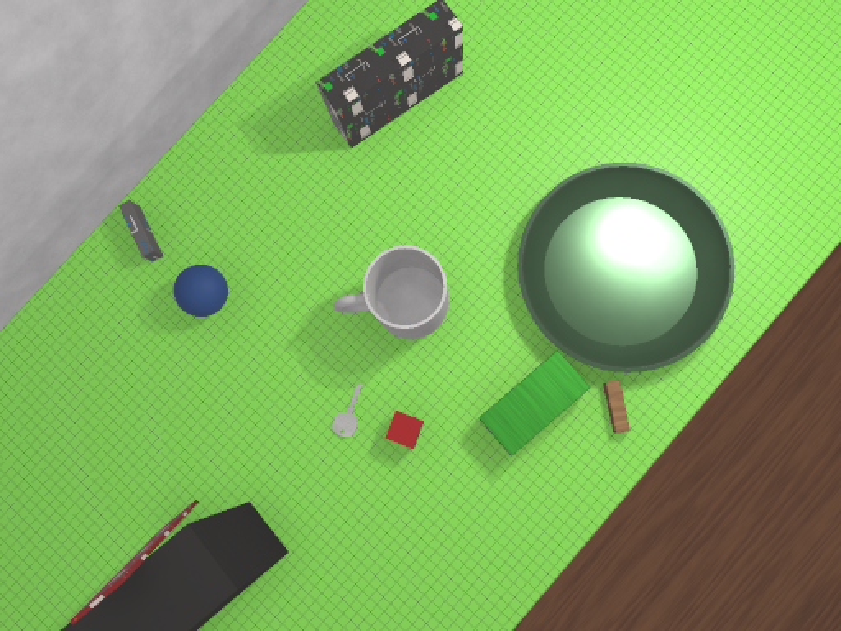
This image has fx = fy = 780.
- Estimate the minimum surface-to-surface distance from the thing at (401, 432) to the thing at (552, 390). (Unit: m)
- 0.057 meters
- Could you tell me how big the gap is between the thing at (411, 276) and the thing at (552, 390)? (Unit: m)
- 0.101 meters
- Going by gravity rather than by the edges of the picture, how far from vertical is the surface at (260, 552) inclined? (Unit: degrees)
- 0 degrees
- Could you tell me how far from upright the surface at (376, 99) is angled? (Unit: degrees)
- 0 degrees
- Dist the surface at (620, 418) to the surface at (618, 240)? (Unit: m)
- 0.191 meters
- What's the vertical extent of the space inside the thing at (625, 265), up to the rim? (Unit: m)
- 0.027 meters
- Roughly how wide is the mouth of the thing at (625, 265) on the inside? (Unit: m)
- 0.215 meters
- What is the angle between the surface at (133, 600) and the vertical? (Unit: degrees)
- 90 degrees
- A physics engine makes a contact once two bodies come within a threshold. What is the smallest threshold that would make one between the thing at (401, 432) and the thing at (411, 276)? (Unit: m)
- 0.078 meters
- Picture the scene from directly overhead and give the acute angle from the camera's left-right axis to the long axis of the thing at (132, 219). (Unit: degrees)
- 63 degrees
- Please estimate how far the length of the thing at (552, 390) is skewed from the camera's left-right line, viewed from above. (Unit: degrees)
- 40 degrees
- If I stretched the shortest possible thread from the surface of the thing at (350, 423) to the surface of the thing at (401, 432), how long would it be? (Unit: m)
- 0.035 meters
